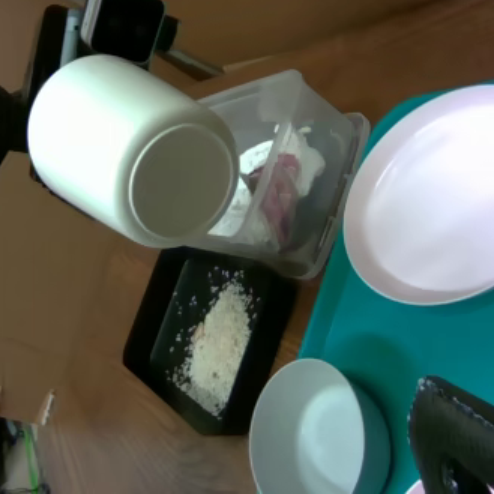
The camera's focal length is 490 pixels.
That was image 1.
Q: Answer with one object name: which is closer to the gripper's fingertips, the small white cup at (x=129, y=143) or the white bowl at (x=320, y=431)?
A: small white cup
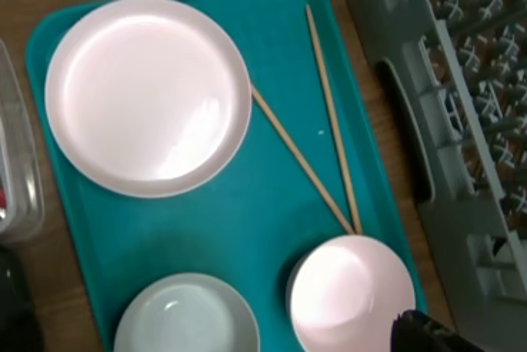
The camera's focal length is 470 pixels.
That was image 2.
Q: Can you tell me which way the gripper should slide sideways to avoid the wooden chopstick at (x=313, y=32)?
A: left
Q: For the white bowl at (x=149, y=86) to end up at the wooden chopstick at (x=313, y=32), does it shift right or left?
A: right
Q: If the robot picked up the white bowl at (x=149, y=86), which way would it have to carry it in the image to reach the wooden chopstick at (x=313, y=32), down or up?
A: up
